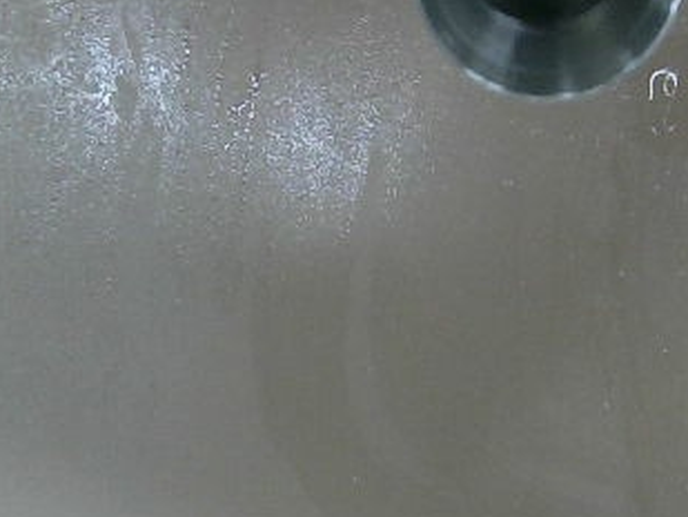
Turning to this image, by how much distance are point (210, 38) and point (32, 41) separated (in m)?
0.082

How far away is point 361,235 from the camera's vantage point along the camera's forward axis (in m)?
0.432

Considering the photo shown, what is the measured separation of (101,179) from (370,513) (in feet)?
0.626

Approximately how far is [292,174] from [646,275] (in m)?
0.151

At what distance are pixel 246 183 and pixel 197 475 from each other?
0.147 m

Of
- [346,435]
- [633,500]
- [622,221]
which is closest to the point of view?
[622,221]

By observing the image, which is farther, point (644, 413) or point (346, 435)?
point (346, 435)

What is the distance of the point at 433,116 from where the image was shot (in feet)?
1.332

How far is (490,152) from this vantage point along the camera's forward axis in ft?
1.321

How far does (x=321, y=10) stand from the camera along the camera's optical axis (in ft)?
1.339

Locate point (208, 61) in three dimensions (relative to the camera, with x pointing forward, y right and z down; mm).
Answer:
(431, -55, -81)

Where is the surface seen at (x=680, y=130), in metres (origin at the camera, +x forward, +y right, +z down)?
(0.375, 0.126, -0.048)

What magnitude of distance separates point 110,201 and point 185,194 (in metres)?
0.037

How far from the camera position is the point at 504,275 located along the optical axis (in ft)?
1.366

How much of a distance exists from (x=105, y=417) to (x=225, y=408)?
0.063m

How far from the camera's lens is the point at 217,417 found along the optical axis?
0.484 metres

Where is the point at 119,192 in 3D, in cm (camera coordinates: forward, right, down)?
(46.4, -9.7, -2.9)

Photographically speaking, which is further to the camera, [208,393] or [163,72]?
[208,393]

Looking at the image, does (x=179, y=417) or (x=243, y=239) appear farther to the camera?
(x=179, y=417)

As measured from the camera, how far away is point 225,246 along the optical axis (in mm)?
455

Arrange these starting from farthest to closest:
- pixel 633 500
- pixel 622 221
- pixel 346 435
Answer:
1. pixel 346 435
2. pixel 633 500
3. pixel 622 221

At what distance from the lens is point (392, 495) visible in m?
0.466

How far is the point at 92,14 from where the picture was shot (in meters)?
0.443
